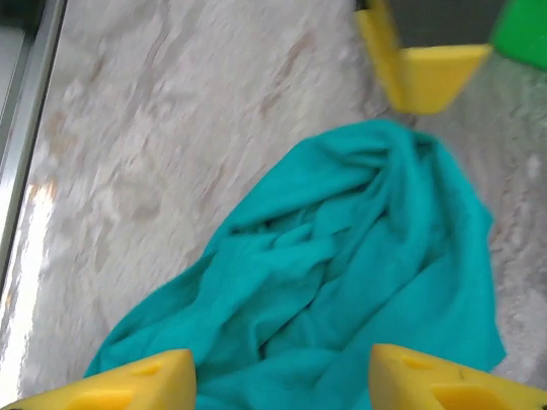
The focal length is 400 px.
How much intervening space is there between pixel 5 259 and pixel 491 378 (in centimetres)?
26.8

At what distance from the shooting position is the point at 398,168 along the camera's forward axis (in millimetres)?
213

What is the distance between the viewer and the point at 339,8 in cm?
42.3

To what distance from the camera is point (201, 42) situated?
0.355m

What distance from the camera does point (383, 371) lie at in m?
0.081

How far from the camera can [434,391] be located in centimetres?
6.9

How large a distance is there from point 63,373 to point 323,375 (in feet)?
0.494

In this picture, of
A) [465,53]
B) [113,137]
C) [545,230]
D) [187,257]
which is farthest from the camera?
[545,230]

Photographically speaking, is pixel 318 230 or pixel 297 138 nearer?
pixel 318 230

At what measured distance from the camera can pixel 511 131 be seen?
412mm

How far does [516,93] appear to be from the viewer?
44.0 cm

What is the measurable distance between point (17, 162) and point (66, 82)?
0.246ft

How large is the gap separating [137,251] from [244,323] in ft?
0.321

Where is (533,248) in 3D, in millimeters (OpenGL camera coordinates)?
(236, -40, -352)

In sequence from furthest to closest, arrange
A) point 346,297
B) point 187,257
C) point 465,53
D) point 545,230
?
point 545,230
point 187,257
point 346,297
point 465,53

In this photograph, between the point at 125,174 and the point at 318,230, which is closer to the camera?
the point at 318,230

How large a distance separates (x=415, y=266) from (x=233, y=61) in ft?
0.813

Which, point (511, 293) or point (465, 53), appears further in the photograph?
point (511, 293)

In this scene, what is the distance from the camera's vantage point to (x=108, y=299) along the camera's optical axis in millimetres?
248

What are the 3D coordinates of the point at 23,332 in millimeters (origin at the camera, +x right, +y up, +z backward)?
(-146, -75, -229)

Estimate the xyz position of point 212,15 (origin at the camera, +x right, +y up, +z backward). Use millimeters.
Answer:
(-57, 176, -372)

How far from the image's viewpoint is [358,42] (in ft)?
1.340

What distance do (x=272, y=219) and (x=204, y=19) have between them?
0.759 feet
